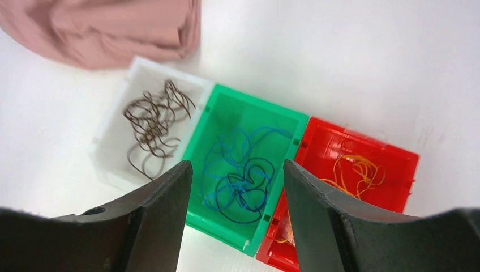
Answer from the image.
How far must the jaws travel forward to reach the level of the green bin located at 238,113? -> 150mm
